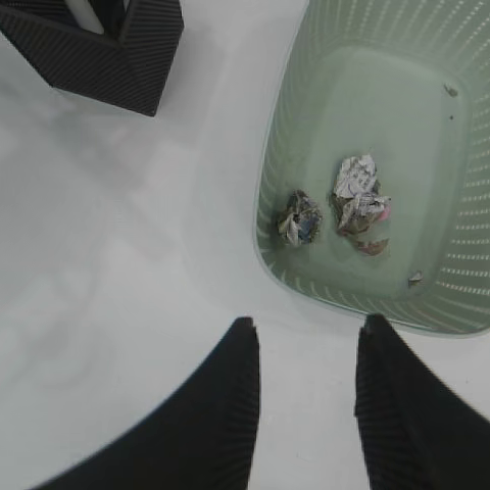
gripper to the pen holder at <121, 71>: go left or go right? left
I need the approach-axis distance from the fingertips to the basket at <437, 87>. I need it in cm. about 28.5 centimetres
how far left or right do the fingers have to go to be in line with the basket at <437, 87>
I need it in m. right 0.104 metres
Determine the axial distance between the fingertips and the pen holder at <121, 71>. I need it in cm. about 18.9 centimetres
